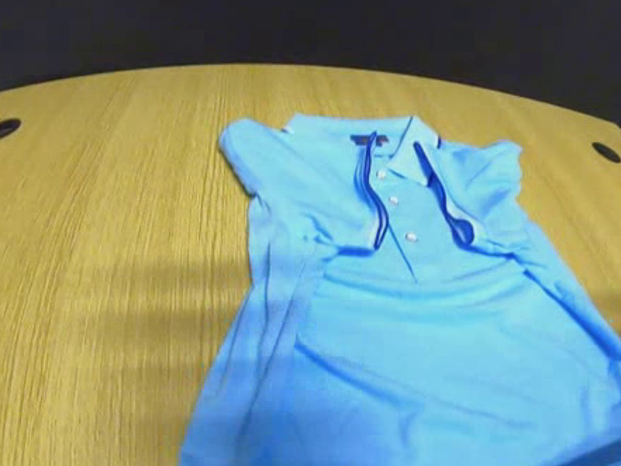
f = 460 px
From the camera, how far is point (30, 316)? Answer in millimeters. approx. 291 millimeters
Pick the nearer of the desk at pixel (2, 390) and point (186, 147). the desk at pixel (2, 390)
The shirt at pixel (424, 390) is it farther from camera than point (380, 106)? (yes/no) no
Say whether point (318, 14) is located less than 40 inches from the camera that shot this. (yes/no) yes
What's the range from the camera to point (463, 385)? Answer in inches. approx. 11.0 inches
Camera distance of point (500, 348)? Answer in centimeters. approx. 30.8 centimeters
